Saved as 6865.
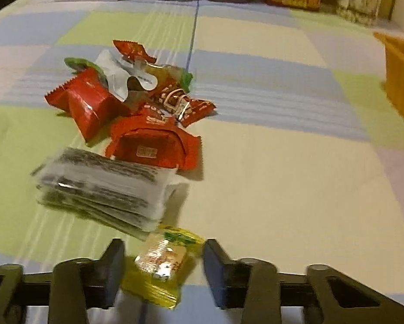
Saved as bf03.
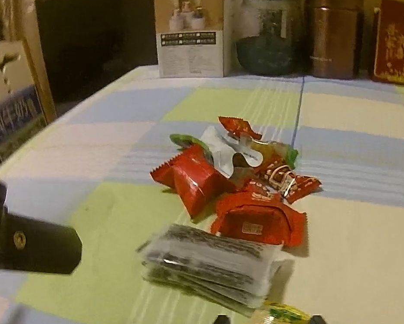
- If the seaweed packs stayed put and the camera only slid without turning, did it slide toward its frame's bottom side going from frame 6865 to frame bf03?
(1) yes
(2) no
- 2
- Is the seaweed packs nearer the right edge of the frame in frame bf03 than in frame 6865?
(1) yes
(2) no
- 1
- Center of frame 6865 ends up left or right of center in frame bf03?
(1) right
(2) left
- 1
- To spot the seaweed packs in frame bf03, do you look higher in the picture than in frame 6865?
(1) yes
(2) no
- 2
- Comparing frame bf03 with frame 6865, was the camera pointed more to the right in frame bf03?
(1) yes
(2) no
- 2
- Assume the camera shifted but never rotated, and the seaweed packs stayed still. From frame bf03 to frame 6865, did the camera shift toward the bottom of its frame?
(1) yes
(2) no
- 1
